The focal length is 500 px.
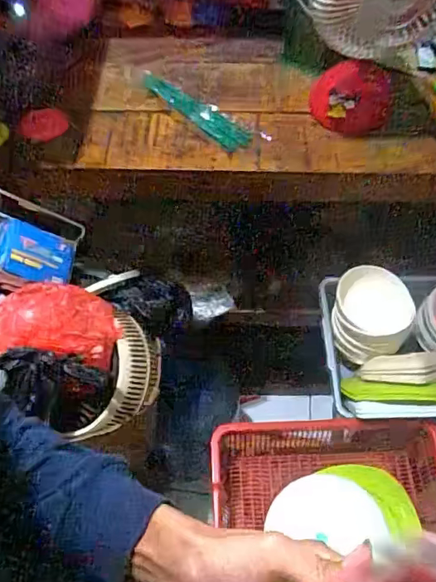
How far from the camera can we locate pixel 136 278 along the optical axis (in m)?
0.908

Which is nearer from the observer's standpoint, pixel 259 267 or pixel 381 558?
pixel 381 558

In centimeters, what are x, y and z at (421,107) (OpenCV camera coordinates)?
(32.4, -29.1, 79.7)

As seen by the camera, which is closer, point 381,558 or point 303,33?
point 381,558

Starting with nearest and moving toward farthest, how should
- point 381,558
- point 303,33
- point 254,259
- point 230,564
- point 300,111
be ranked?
point 381,558
point 230,564
point 303,33
point 300,111
point 254,259

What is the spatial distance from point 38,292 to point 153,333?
223mm

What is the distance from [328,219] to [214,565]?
2.484ft

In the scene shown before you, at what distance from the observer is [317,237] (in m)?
0.975

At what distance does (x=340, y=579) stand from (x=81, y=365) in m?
0.579

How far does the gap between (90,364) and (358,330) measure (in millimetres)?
491

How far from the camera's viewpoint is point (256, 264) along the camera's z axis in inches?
40.61

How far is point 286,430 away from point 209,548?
579mm

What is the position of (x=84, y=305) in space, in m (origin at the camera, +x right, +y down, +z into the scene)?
(-0.213, 0.023, 0.805)

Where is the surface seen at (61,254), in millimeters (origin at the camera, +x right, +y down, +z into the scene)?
(-258, -59, 840)

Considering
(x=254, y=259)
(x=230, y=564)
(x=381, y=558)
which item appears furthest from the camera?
(x=254, y=259)

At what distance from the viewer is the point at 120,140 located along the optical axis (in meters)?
0.819

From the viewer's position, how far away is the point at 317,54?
807 mm

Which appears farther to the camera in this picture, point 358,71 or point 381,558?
point 358,71

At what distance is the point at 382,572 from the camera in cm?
23.7

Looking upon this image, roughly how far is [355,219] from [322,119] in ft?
0.648

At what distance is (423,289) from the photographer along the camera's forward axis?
1032mm

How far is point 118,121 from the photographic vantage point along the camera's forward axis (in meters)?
0.832

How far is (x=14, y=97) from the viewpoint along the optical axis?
2.440 feet
